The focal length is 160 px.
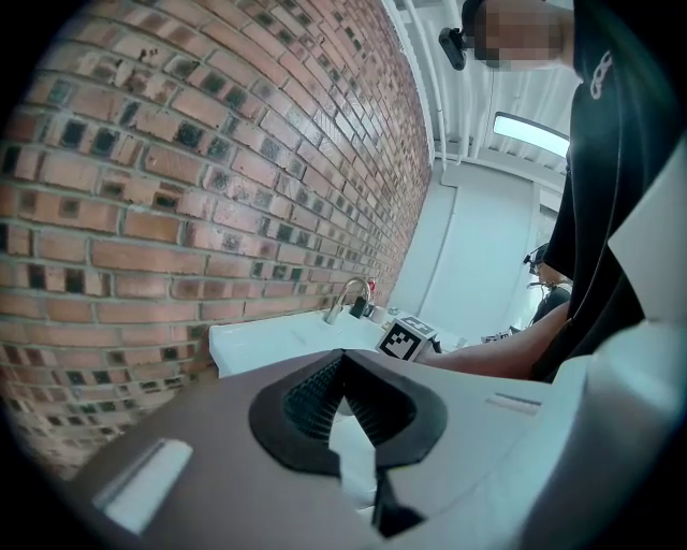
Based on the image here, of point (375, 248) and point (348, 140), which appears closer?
point (348, 140)

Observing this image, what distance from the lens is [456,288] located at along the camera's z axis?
1.61m

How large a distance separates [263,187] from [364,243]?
0.64 meters

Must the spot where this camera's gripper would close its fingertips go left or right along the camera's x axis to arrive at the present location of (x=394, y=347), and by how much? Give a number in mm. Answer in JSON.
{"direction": "right", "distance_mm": 72}

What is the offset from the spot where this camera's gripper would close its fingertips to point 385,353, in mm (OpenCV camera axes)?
(60, 80, 130)

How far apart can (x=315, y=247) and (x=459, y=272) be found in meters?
1.75

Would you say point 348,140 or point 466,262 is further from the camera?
point 466,262

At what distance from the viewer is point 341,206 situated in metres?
0.63

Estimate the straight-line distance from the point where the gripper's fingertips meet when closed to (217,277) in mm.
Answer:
390

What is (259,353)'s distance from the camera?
39.3 centimetres

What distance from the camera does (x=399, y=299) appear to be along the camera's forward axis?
1.95 meters

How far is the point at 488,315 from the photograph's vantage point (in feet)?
4.61

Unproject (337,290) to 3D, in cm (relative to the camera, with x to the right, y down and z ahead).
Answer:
(-3.3, 10.2, 84.1)

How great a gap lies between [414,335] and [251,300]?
1.439 feet

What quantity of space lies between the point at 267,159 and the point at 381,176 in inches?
25.74

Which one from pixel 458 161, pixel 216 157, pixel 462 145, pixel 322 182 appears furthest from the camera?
pixel 458 161

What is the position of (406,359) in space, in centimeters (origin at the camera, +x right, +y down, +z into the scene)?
(9.4, 13.3, 21.8)

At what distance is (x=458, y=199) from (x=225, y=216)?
88.85 inches

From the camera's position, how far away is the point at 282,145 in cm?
34.2

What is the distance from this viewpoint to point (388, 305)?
6.611 ft

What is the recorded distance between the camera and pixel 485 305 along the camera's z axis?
143.5 cm

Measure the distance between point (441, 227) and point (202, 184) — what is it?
2132 mm

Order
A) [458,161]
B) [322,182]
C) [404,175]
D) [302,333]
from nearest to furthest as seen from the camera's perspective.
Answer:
[322,182]
[302,333]
[404,175]
[458,161]

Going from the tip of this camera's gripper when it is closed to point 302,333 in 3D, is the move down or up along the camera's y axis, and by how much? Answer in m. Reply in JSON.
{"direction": "down", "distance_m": 0.184}

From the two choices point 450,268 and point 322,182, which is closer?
point 322,182

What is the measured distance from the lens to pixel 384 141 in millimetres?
692

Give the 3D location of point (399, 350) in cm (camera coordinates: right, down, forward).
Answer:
(8.7, 12.4, 23.0)
